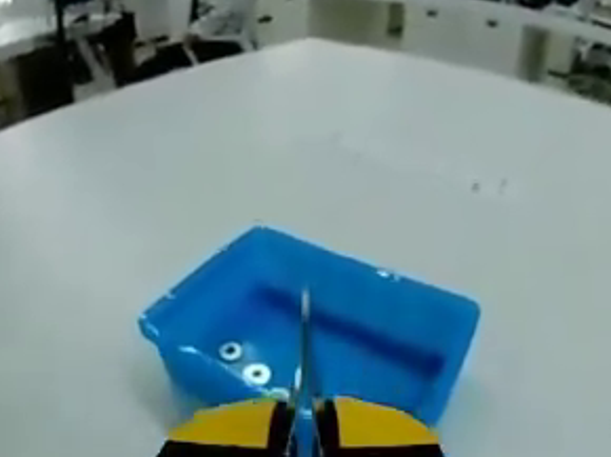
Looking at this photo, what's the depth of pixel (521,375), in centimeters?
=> about 26.6 centimeters
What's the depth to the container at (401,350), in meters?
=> about 0.284 meters
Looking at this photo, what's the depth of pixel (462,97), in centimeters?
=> about 75.1 centimeters
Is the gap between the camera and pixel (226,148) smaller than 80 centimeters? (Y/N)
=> Y
